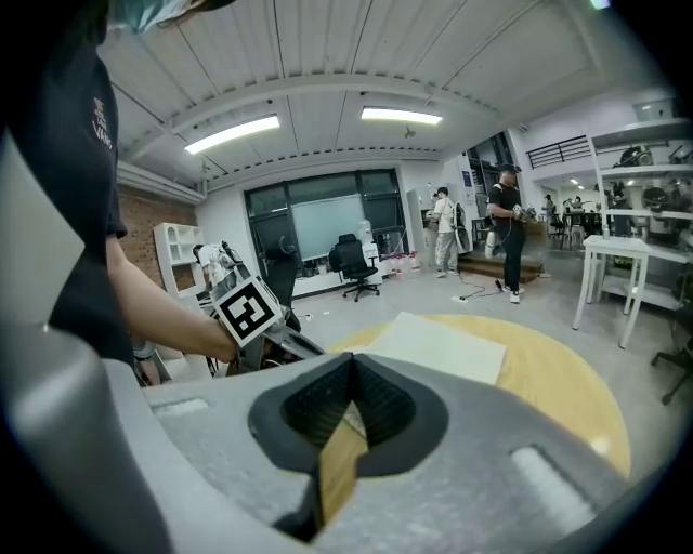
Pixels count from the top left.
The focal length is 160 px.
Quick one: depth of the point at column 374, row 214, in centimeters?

Roughly 378.4 centimeters.

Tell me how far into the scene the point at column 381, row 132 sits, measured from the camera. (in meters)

Roughly 2.536 meters.

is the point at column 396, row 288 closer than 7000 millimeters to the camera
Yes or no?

Yes.

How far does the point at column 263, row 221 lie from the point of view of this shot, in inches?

Roughly 136.6 inches.

